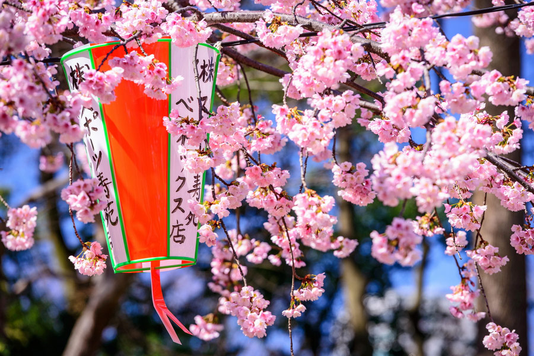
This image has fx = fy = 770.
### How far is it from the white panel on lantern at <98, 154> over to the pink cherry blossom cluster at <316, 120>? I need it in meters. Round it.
0.4 meters.

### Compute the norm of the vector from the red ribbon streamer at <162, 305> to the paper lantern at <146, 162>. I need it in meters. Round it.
0.3 meters.

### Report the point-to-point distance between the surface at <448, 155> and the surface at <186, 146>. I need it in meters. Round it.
0.5 meters.

